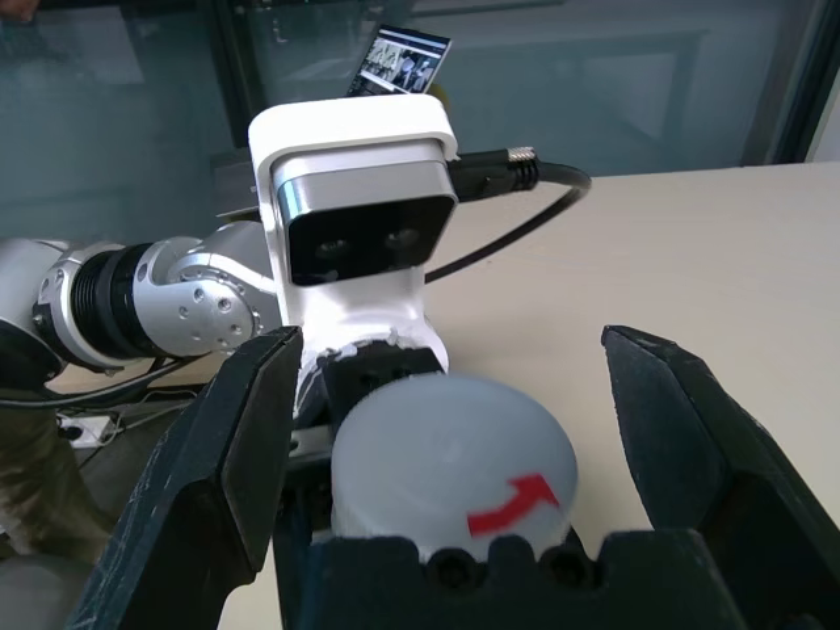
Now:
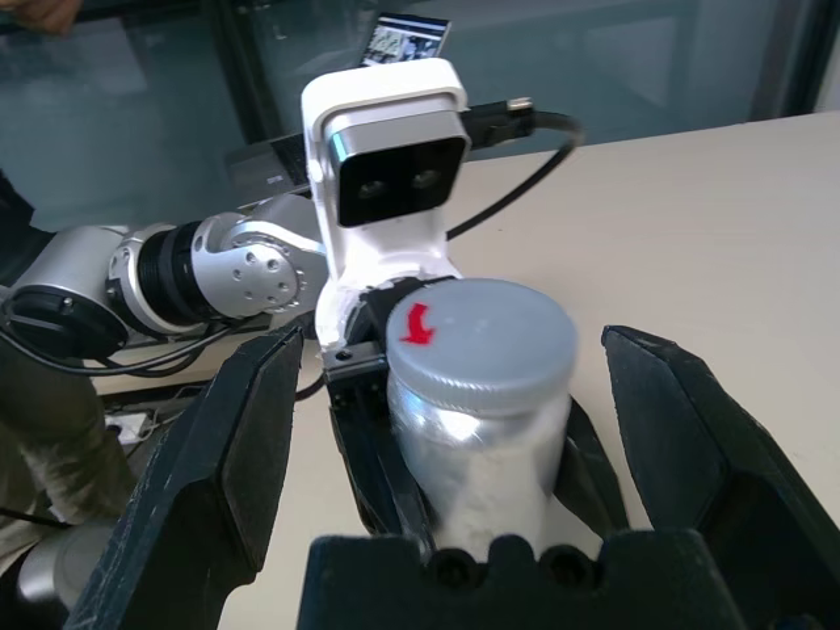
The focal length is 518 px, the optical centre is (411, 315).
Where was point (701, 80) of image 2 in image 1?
[699, 119]
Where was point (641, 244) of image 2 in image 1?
[634, 289]
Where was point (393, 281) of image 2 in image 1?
[357, 345]
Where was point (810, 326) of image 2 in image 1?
[811, 395]
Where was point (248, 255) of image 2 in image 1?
[197, 291]
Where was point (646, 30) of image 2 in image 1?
[648, 65]
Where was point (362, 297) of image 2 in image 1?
[320, 362]
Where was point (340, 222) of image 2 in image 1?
[293, 281]
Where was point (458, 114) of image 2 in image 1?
[445, 165]
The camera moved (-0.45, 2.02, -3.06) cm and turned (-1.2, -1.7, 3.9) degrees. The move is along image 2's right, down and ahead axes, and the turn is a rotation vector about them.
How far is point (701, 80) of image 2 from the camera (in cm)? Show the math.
Same point in image 1: (699, 119)
Lens distortion: small
With the camera's turn undone = (699, 119) rotated by (1.2, 1.7, -3.9) degrees = (707, 83)
Shift in x = 707 - 701 = 6 px, too small to triangulate
Depth ≈ 117.3 cm
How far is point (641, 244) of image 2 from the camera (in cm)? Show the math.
Same point in image 1: (634, 289)
Lens distortion: small
With the camera's turn undone = (634, 289) rotated by (1.2, 1.7, -3.9) degrees = (650, 262)
Shift in y = 262 - 244 = 18 px
Pixels from centre = 262 - 315 = -53 px
Depth = (focal length × move down - pixels from centre × move ahead) / shift = (518 × 2.02 - (-53) × (-3.06)) / 18 = (1046.36 - 162.18) / 18 = 884.18 / 18 = 49.1 cm
